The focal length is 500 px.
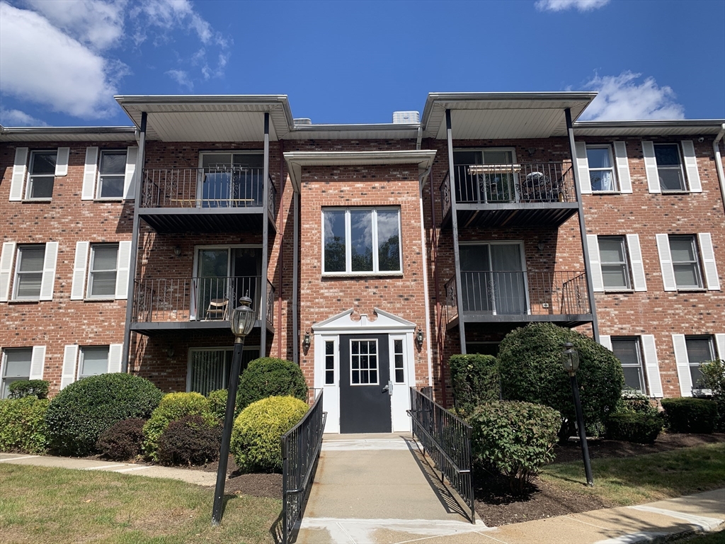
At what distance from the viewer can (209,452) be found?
902 centimetres

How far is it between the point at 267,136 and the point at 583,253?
9157 mm

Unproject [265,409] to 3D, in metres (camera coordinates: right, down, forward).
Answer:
(-1.63, 2.30, 8.43)

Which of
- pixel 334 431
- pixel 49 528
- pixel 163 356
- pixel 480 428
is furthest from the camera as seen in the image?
pixel 163 356

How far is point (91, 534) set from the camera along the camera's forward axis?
5273 mm

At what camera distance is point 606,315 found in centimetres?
1427

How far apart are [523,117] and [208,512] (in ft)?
40.9

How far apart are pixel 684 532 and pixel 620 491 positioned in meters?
1.55

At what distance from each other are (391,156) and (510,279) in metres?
4.87

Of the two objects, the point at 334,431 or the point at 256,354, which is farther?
the point at 256,354

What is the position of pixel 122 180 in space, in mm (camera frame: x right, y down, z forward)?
(-7181, -2739, 15031)

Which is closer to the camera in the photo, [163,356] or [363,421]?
[363,421]

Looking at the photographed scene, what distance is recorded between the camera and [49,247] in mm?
14391

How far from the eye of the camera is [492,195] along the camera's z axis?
14.5 meters

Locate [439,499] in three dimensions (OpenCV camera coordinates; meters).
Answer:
(1.00, 2.98, 6.58)

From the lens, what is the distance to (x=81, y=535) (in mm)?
5230

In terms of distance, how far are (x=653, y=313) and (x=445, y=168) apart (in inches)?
284

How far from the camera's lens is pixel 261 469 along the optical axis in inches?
317

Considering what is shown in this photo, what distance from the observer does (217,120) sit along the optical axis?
13.6 metres

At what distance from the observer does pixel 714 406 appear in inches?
474

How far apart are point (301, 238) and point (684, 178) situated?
11921 millimetres

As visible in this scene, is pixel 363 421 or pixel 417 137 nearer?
pixel 363 421

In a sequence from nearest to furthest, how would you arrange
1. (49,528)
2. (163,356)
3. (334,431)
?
(49,528), (334,431), (163,356)
